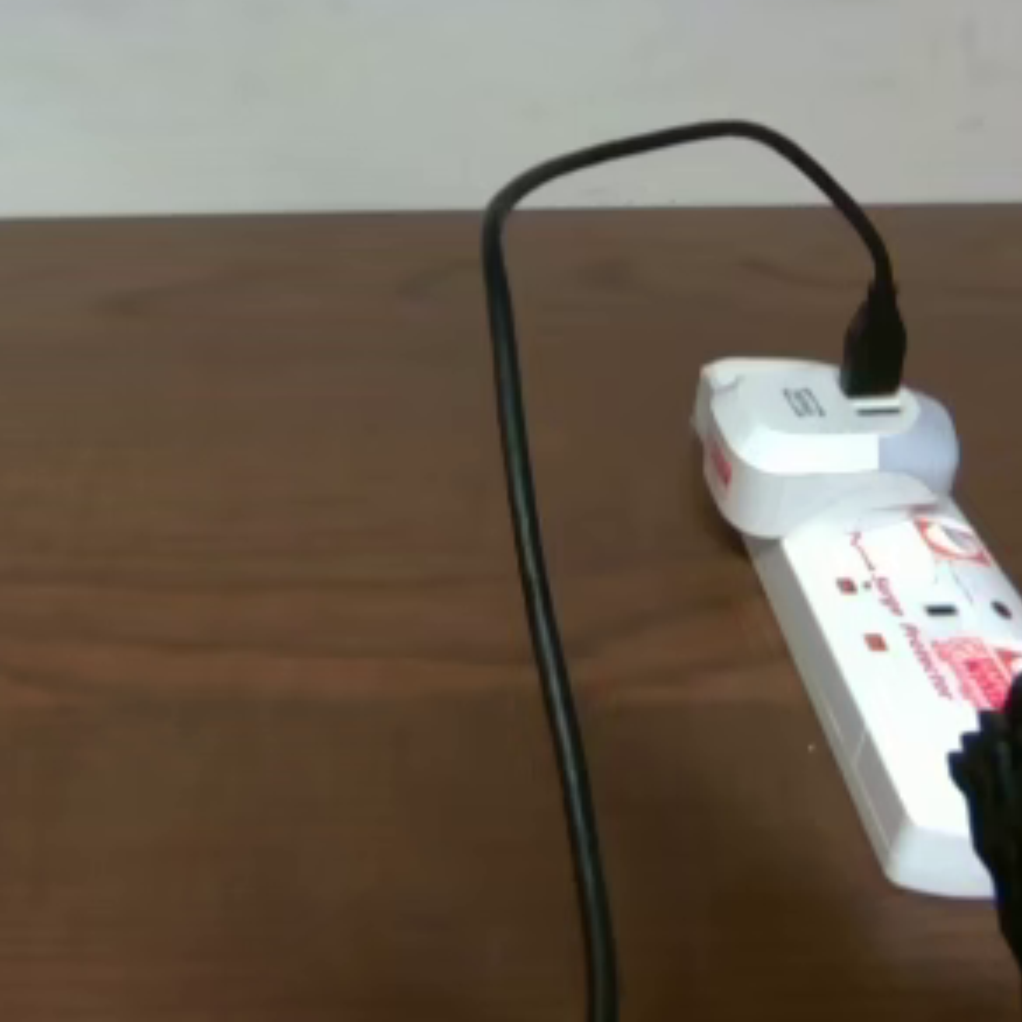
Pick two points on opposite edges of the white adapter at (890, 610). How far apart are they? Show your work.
Physical size: about 6.4 cm
Endpoints: (793, 655), (994, 563)
Apparent size = sqrt((994 - 793)^2 + (655 - 563)^2) = 221 px
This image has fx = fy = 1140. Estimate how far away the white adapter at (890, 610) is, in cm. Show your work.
Depth = focal length * physical size / apparent size = 1140 * 6.4 / 221 = 33.0 cm
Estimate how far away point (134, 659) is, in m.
0.335
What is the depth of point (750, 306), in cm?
50.6
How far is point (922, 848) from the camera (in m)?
0.256
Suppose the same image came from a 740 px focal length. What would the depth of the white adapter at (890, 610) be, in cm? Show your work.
Depth = focal length * physical size / apparent size = 740 * 6.4 / 221 = 21.4 cm
